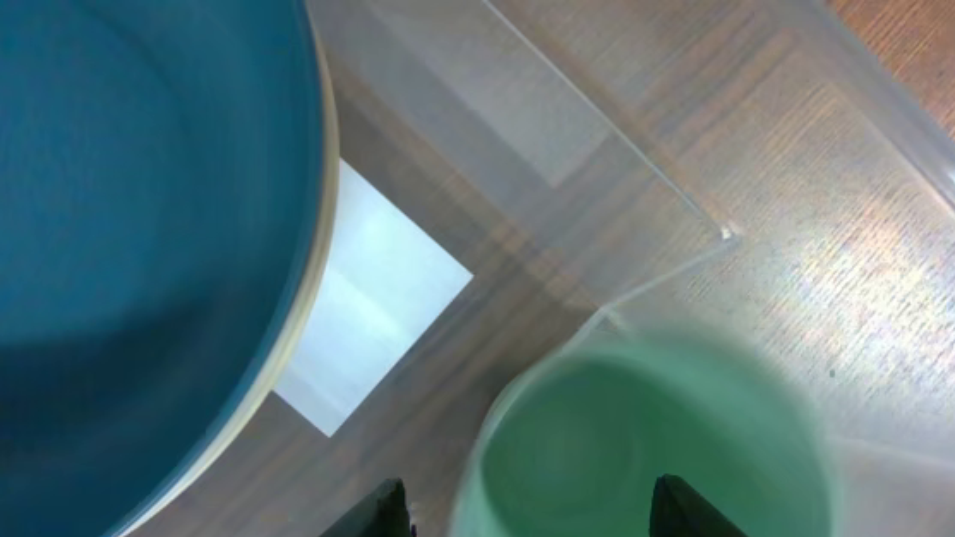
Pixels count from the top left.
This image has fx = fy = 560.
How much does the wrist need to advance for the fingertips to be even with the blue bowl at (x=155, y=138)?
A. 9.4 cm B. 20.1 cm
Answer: A.
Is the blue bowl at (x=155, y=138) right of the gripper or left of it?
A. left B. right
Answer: A.
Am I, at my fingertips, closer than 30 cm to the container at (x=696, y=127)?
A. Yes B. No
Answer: A.
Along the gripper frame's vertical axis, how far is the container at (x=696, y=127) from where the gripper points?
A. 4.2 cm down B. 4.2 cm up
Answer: B.
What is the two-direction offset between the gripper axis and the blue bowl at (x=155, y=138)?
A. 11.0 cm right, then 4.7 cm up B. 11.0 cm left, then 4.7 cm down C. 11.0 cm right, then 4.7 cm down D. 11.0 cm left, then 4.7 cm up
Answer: D.
